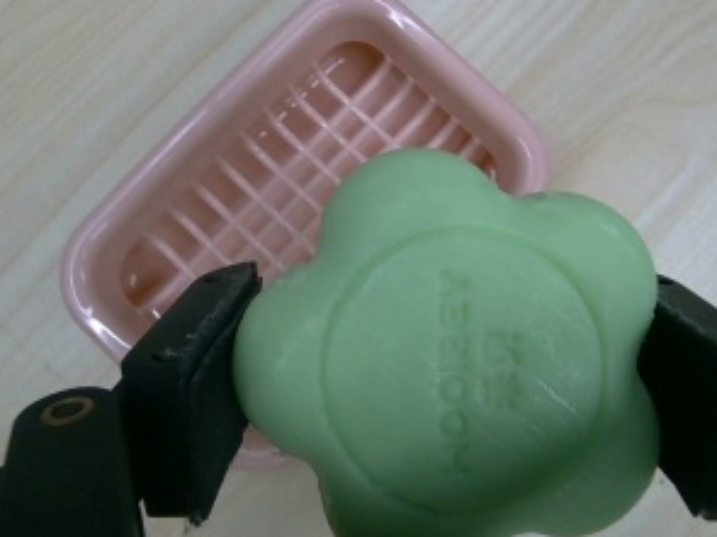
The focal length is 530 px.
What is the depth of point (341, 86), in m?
0.164
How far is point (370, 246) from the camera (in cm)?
6.9
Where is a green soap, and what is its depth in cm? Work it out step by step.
Pixel: (436, 375)
Edge pixels: (236, 352), (635, 352)
Apparent size = 635 − 236 = 399 px
Actual size ≈ 5.6 cm
Depth = focal length × actual size / apparent size = 530 × 5.6 / 399 = 7.4 cm
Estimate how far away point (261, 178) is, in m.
0.159
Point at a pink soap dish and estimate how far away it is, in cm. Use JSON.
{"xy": [353, 88], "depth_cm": 16.4}
